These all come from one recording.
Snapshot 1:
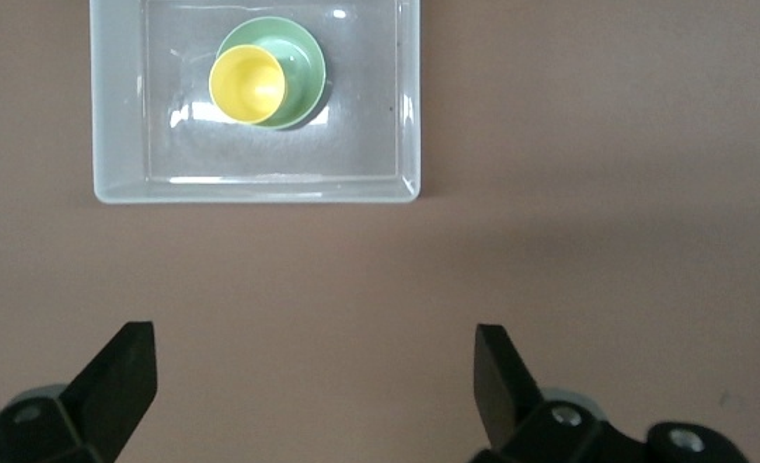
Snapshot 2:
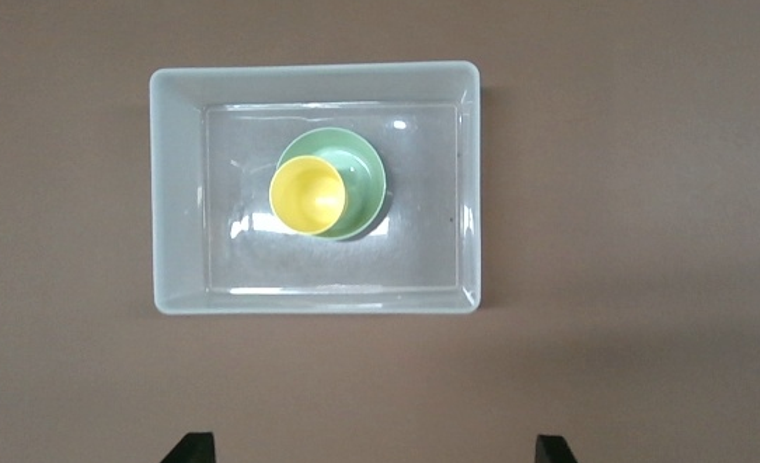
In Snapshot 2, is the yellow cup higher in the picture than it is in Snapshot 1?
No
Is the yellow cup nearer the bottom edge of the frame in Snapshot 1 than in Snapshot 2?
No
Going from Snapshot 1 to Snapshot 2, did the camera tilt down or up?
Up
